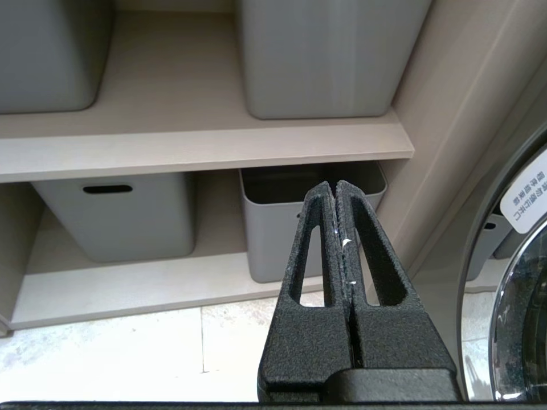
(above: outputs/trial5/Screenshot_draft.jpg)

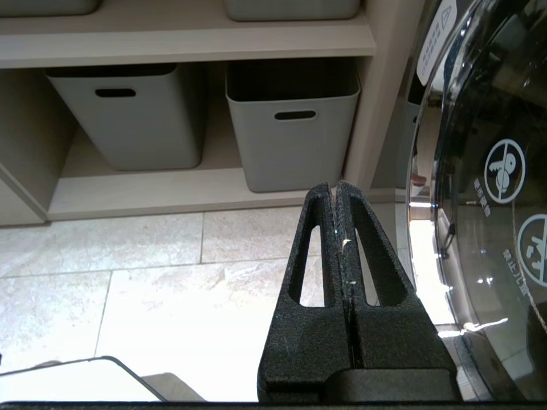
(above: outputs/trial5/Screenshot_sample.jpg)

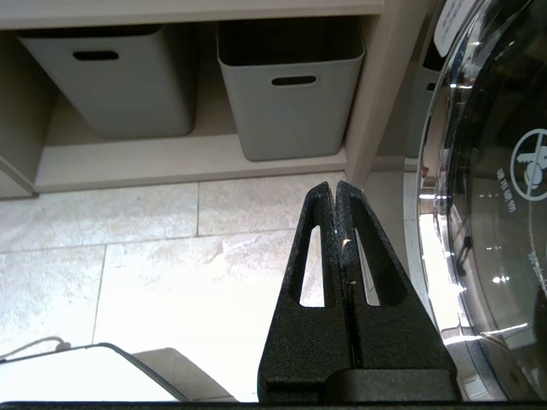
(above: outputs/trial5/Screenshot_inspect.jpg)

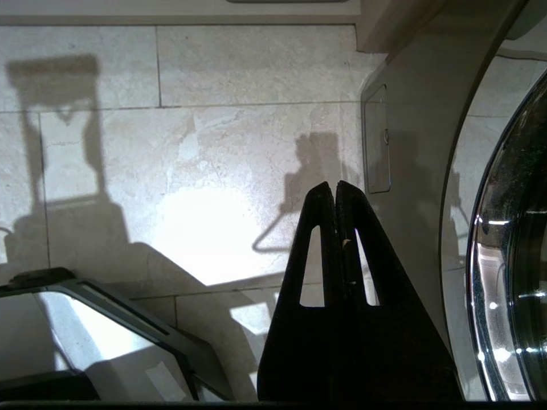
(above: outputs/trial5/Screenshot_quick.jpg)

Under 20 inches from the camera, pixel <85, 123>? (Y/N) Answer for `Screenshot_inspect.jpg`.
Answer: N
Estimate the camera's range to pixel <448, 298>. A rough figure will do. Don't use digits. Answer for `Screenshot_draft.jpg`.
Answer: twenty inches
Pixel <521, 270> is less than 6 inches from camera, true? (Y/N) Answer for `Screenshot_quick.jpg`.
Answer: N
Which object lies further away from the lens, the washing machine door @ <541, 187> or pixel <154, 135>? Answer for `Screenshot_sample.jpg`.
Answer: pixel <154, 135>
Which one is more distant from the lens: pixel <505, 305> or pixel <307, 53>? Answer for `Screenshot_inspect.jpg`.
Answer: pixel <307, 53>
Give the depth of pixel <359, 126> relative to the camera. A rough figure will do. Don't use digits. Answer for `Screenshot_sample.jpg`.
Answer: twenty-nine inches
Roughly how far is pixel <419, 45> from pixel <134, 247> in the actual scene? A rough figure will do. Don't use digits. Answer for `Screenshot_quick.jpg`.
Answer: twenty-one inches
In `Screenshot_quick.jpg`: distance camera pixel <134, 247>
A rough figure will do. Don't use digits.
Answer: twenty-six inches
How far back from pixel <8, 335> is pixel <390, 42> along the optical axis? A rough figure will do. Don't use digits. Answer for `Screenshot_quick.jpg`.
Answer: nine inches
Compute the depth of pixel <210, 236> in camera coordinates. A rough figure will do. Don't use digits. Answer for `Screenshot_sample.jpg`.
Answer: thirty-six inches
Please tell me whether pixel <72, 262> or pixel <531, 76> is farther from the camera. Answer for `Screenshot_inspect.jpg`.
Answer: pixel <72, 262>
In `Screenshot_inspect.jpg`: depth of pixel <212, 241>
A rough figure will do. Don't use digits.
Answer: thirty-three inches
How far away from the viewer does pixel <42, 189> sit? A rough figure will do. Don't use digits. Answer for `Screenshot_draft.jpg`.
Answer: twenty-five inches
